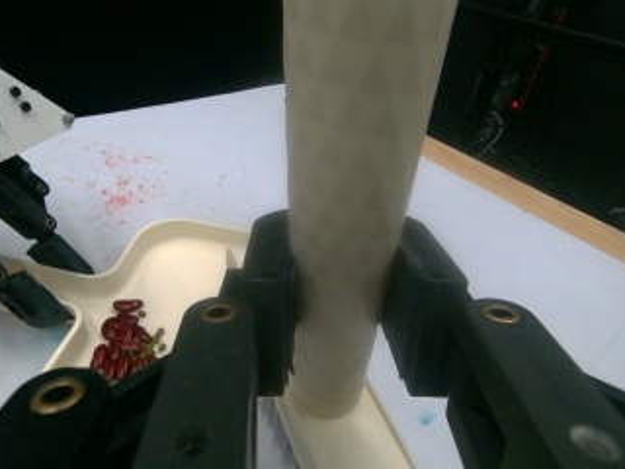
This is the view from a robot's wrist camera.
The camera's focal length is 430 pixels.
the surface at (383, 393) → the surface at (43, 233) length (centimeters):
22.2
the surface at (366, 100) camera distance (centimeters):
6.1
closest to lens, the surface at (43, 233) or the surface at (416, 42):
surface at (416, 42)
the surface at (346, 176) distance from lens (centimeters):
7.0
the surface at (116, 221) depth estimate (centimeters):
33.6
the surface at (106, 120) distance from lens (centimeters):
47.6
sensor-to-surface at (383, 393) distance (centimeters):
24.7
